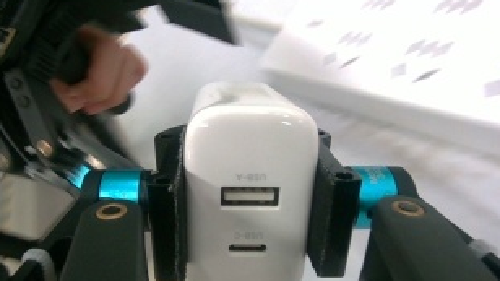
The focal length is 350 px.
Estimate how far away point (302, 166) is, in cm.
8.8
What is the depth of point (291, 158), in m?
0.088
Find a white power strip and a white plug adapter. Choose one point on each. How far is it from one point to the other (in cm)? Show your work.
White power strip: pixel (419, 52), depth ≈ 16.8 cm
White plug adapter: pixel (250, 134), depth ≈ 8.6 cm
Gap in the image plane ≈ 10.3 cm
Depth gap = 16.8 - 8.6 = 8.2 cm
Straight-line distance = √(gap in the image plane² + depth gap²) = √(10.3² + 8.2²) = 13.2 cm
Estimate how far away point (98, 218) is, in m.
0.073
